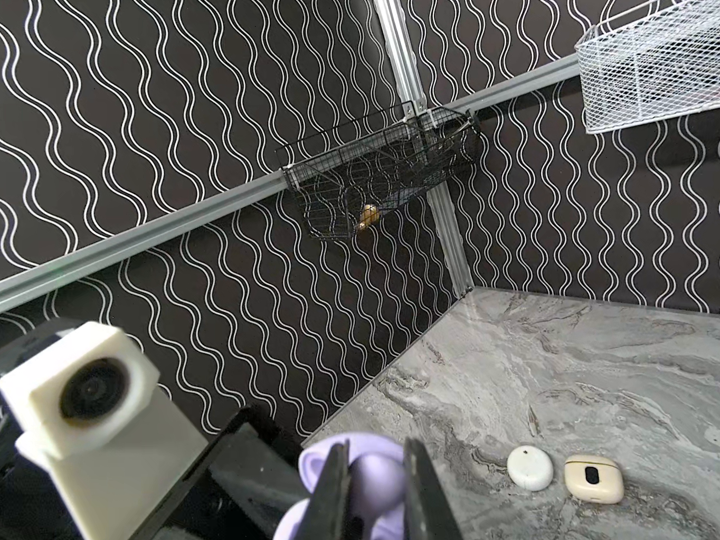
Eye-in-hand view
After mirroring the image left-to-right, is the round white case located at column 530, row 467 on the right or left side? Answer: Left
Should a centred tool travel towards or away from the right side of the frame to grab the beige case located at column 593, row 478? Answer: Towards
